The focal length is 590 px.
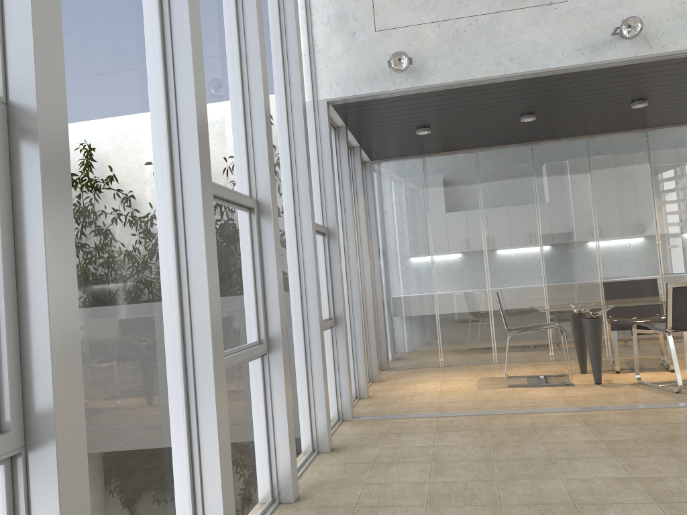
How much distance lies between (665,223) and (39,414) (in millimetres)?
7310

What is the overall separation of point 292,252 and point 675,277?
526cm

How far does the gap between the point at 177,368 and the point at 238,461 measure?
0.74 meters

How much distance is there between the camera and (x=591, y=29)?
467 centimetres

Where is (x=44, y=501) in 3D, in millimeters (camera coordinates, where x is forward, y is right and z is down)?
(1355, -681, 557)

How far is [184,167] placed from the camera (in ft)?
7.56

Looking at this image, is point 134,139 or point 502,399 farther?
point 502,399

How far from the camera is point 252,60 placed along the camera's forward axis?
10.6 feet

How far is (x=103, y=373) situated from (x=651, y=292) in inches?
246

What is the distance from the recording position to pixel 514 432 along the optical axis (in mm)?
4132

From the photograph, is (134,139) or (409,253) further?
(409,253)

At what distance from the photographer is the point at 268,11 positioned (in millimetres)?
3911

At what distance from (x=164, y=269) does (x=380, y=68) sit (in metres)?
3.37

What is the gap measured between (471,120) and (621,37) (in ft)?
5.63

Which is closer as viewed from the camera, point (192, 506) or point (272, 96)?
point (192, 506)

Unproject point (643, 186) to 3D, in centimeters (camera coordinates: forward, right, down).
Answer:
(712, 359, -85)

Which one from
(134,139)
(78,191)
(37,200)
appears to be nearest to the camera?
(37,200)

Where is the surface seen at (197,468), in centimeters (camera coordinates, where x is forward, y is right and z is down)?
(224, -55, 80)

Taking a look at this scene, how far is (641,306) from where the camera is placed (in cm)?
651

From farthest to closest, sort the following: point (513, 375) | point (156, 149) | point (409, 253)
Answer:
point (409, 253)
point (513, 375)
point (156, 149)

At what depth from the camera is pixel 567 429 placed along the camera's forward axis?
411 cm

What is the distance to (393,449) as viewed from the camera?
3.96 meters

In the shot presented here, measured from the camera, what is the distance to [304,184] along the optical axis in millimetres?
4105
